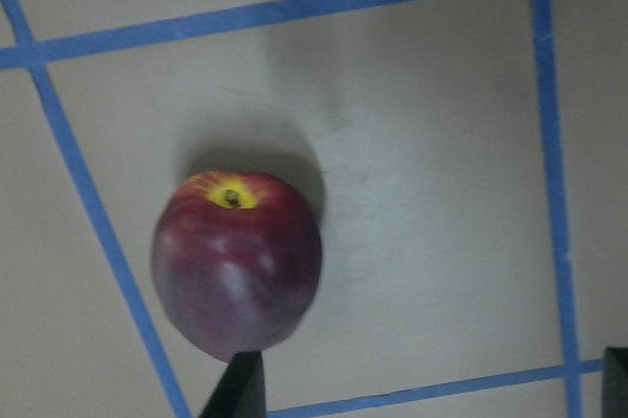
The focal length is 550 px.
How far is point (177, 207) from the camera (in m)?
0.239
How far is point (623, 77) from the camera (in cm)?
25.9
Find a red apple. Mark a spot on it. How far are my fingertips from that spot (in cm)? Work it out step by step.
Where the fingertips would meet: at (429, 361), depth ~ 16.0 cm
Red apple: at (235, 249), depth ~ 22.9 cm
Forward = object depth - fingertip depth = 22.9 - 16.0 = 6.9 cm
Right of the fingertips ~ -7.5 cm
Down from the fingertips ~ -2.1 cm
Straight-line distance = sqrt(forward**2 + right**2 + down**2) = sqrt(6.9**2 + (-7.5)**2 + (-2.1)**2) = 10.4 cm
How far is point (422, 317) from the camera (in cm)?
30.1
